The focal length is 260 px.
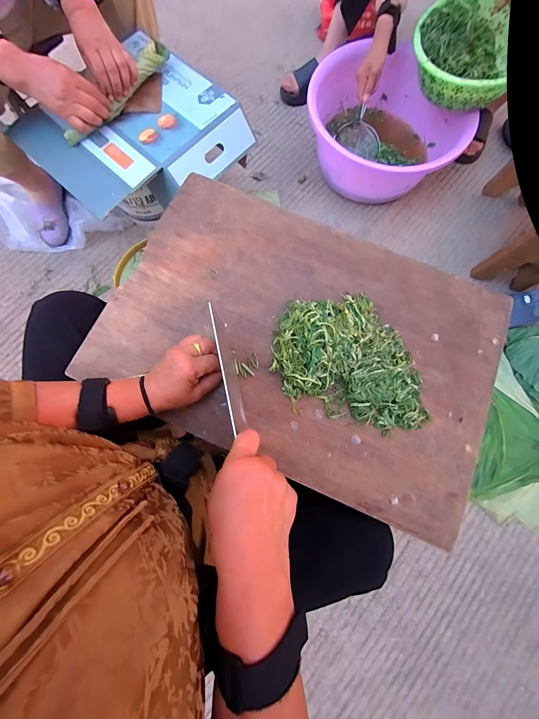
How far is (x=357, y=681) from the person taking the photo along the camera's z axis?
61.8 centimetres

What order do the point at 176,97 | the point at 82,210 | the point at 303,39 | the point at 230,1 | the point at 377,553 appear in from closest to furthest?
the point at 377,553 → the point at 176,97 → the point at 82,210 → the point at 303,39 → the point at 230,1

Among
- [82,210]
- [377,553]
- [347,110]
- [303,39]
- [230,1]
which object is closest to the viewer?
[377,553]

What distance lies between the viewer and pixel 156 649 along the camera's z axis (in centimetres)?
14.8

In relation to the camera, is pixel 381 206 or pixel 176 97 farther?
pixel 381 206

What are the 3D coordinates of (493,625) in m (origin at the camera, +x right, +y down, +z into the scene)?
(0.570, 0.676, 0.654)

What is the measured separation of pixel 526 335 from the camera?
2.549ft

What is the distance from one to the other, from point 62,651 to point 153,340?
1.076ft

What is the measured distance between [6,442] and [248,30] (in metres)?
1.77

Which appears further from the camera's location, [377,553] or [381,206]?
[381,206]

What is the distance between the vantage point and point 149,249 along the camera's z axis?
1.396ft

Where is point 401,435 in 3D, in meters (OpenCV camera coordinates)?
(0.190, 0.109, 0.370)

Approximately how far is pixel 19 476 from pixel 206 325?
27.0cm

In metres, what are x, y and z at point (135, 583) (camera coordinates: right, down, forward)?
(-0.086, 0.144, 0.166)

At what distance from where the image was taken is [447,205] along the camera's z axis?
89.7cm

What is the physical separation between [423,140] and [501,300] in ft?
2.62

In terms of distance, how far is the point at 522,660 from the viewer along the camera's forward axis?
638 mm

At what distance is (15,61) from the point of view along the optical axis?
0.49m

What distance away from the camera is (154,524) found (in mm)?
218

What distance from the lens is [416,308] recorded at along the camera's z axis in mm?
414

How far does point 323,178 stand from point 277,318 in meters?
0.78

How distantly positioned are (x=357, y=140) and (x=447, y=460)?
38.24 inches

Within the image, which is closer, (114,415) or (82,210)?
(114,415)
